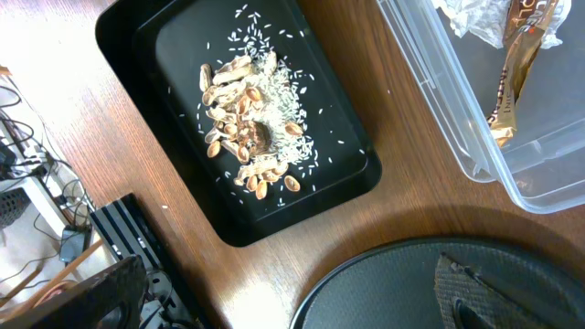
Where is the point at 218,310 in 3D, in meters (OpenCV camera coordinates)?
(-0.103, 0.199, 0.403)

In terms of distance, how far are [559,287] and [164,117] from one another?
0.46 m

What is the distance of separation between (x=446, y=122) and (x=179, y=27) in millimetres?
288

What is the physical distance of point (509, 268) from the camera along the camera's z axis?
1.041ft

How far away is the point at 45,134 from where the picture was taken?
135.9 centimetres

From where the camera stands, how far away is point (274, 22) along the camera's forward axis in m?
0.29

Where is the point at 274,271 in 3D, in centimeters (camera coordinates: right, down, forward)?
(-2.3, 13.4, 37.1)

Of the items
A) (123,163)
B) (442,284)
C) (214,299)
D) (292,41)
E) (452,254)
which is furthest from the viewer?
(214,299)

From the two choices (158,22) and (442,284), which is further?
(158,22)

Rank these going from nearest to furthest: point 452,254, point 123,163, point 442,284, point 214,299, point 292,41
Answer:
point 442,284 < point 292,41 < point 452,254 < point 123,163 < point 214,299

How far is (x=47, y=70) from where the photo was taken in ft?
1.14

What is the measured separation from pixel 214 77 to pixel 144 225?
0.679 feet

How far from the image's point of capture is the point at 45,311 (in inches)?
2.42

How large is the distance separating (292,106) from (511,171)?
0.23 m

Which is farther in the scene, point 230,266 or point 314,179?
point 230,266

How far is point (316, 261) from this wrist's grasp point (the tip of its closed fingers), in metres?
0.28

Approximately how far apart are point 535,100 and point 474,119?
134 millimetres

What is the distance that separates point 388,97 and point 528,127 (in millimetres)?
134

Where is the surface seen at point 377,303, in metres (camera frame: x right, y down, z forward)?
(0.102, 0.168, 0.356)

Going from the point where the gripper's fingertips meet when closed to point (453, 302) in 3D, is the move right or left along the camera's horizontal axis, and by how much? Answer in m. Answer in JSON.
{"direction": "right", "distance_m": 0.047}

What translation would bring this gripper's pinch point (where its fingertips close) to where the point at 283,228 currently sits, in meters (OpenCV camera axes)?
(-0.009, 0.037, 0.231)

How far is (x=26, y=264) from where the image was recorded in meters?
1.65

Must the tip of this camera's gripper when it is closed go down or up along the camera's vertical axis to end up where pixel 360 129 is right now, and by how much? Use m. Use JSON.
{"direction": "up", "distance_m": 0.070}

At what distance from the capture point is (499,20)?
0.25 m

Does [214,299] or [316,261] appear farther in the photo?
[214,299]

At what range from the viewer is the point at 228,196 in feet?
1.15

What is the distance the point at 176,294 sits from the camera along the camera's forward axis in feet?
1.22
